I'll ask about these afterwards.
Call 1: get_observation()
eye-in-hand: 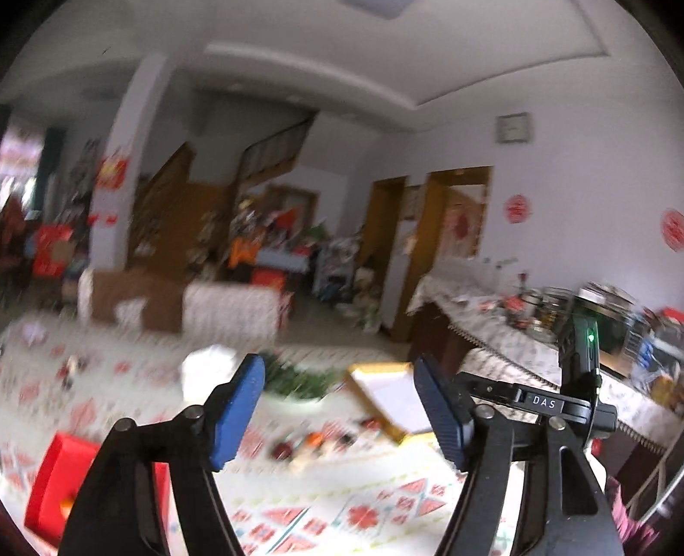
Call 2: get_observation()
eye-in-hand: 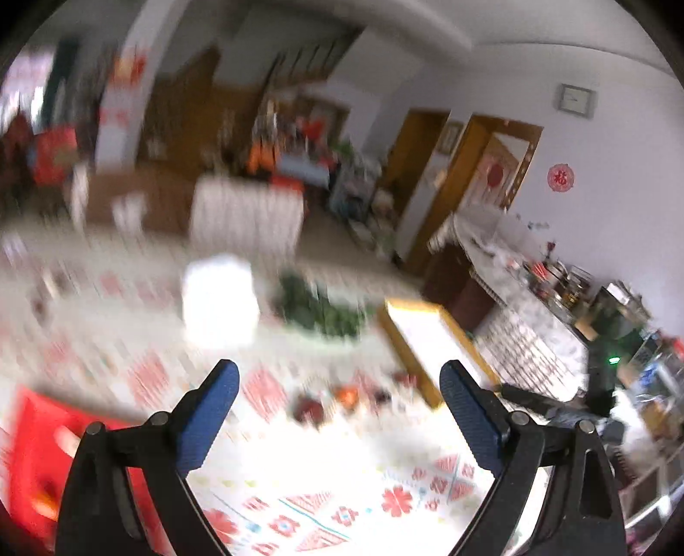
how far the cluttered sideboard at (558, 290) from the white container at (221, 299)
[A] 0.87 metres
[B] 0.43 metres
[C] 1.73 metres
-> C
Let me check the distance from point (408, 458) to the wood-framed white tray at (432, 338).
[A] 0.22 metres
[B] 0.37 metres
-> B
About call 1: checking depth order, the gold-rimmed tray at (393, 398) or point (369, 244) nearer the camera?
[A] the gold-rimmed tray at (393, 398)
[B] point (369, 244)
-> A
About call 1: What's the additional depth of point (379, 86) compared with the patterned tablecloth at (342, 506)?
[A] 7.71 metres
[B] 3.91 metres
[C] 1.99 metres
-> C
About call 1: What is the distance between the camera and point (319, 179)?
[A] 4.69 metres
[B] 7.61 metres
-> A
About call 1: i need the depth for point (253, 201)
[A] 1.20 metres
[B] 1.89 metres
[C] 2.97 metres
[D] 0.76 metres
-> C
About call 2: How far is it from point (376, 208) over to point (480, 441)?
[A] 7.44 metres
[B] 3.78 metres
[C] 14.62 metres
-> B
